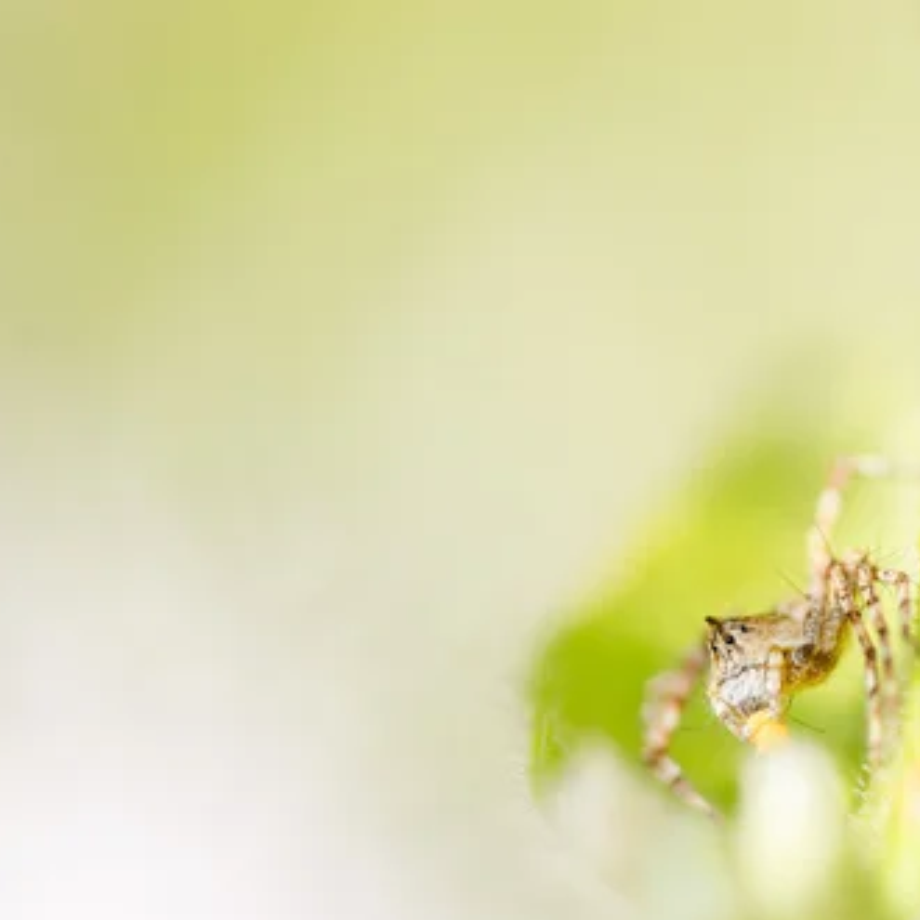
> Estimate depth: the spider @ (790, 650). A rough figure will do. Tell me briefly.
The camera is 0.09m from the spider @ (790, 650).
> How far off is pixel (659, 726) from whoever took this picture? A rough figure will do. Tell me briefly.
I'd say 0.09m.
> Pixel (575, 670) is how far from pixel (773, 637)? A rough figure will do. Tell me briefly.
Approximately 0.01m.
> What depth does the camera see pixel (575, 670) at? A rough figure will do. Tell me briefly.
Estimated at 0.09m.
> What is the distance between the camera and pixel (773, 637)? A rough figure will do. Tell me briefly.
0.09m from the camera.
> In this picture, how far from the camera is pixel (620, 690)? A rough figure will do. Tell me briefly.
The camera is 0.09m from pixel (620, 690).
